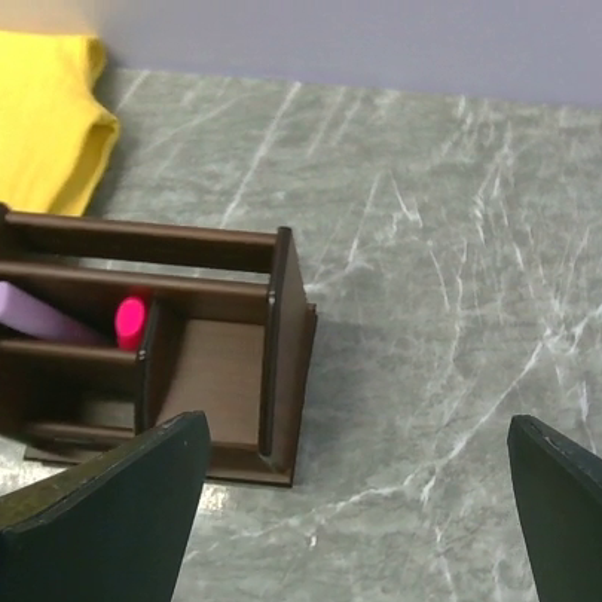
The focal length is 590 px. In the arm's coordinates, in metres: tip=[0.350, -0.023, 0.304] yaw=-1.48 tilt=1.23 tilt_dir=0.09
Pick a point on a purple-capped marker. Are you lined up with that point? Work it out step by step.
Purple-capped marker: pixel (9, 305)
Spot straight below the gripper: (369, 521)
Gap right in the image: about -0.212 m
Gap up in the image: about 0.112 m
Image right, in the arm's axes = (cos(yaw), sin(yaw)) = (cos(-1.48), sin(-1.48)) = (0.091, -0.996)
Image up, in the arm's axes = (-sin(yaw), cos(yaw)) = (0.996, 0.091)
Move = gap right * image right + gap up * image up = -0.212 * (0.091, -0.996) + 0.112 * (0.996, 0.091) = (0.092, 0.221) m
Target = tip + move = (0.350, -0.023) + (0.092, 0.221) = (0.442, 0.198) m
Distance to move = sqrt(0.092^2 + 0.221^2) = 0.239 m
Lined up (within 0.02 m)? 0.239 >= 0.02, so no
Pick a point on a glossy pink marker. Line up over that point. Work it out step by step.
Glossy pink marker: pixel (131, 312)
Spot straight below the gripper: (369, 521)
Gap right in the image: about -0.144 m
Gap up in the image: about 0.113 m
Image right, in the arm's axes = (cos(yaw), sin(yaw)) = (cos(-1.48), sin(-1.48)) = (0.091, -0.996)
Image up, in the arm's axes = (-sin(yaw), cos(yaw)) = (0.996, 0.091)
Move = gap right * image right + gap up * image up = -0.144 * (0.091, -0.996) + 0.113 * (0.996, 0.091) = (0.099, 0.154) m
Target = tip + move = (0.350, -0.023) + (0.099, 0.154) = (0.449, 0.131) m
Distance to move = sqrt(0.099^2 + 0.154^2) = 0.183 m
Already lined up (within 0.02 m)? 0.183 >= 0.02, so no
